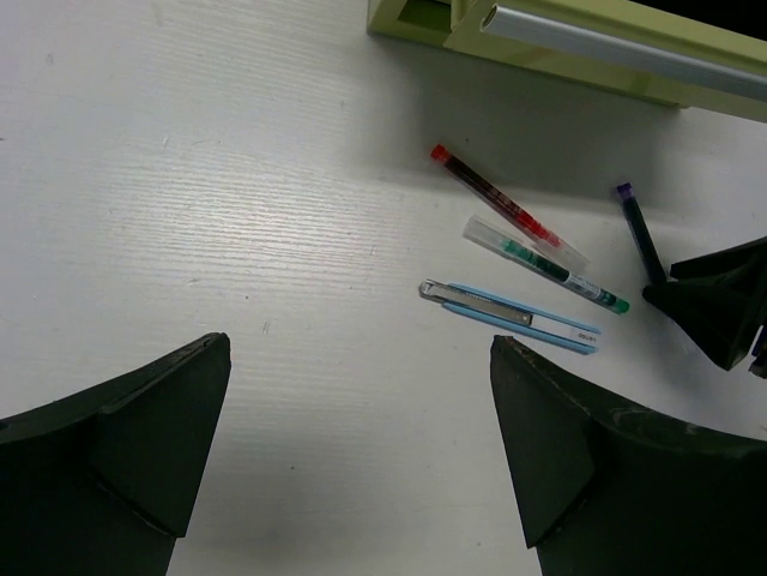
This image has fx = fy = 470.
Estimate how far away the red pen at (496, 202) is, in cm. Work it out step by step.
Physical size ≈ 14.1 cm
Edges: (432, 151), (582, 269)
Apparent size = sqrt((582 - 432)^2 + (269 - 151)^2) = 191 px
Depth = focal length * physical size / apparent size = 470 * 14.1 / 191 = 34.7 cm
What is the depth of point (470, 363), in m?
0.32
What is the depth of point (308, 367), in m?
0.29
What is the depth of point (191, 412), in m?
0.12
